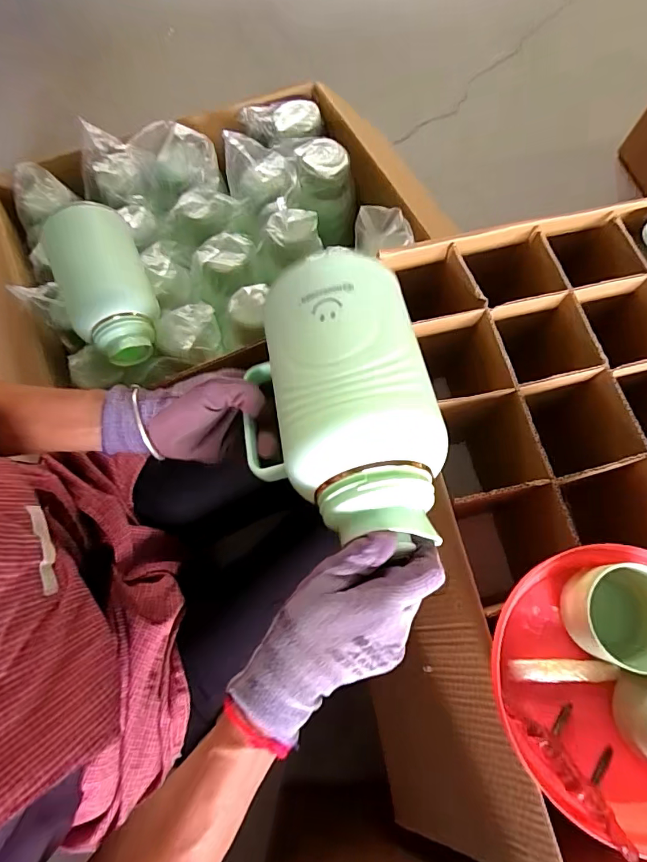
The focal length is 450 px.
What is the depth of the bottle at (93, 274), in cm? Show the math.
Opposite edges: (74, 204), (134, 366)
Actual size ~ 25.0 cm
Apparent size = sqrt((134 - 74)**2 + (366 - 204)**2) = 173 px
Distance from the camera = focal length * actual size / apparent size = 450 * 25.0 / 173 = 65.0 cm
